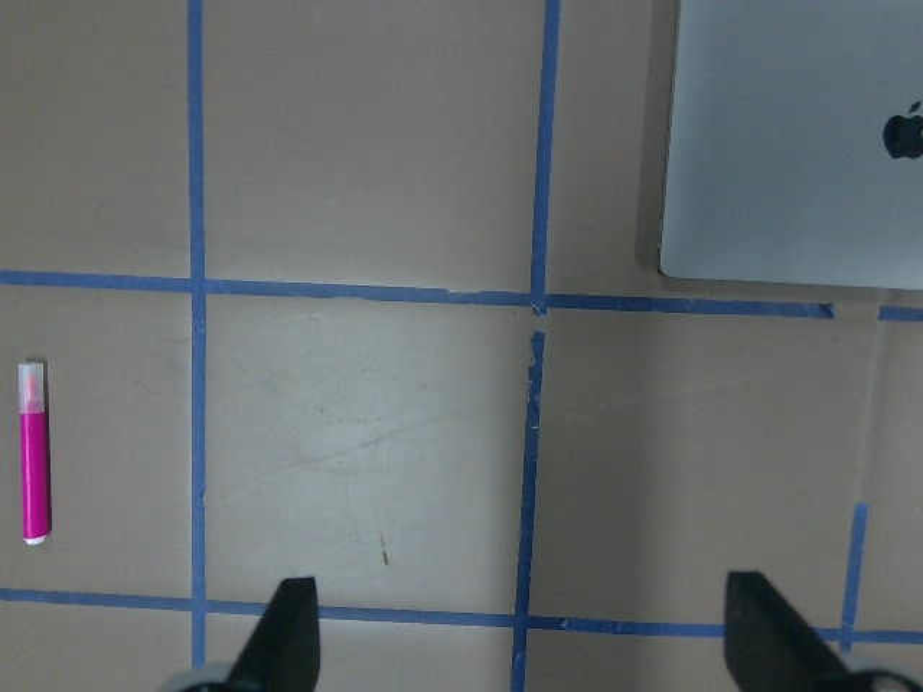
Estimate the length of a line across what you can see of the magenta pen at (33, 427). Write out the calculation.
Actual span ≈ 13.2 cm
Edges: (32, 363), (37, 543)
Apparent span = √((37 − 32)² + (543 − 363)²) = 180 px
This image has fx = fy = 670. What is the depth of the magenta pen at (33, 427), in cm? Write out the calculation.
Distance = focal length × actual span ÷ apparent span = 670 × 13.2 ÷ 180 = 49.1 cm
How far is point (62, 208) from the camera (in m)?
0.47
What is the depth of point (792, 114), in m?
0.44
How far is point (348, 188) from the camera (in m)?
0.46
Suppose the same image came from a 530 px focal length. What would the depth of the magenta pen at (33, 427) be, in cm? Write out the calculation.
Distance = focal length × actual span ÷ apparent span = 530 × 13.2 ÷ 180 = 38.9 cm
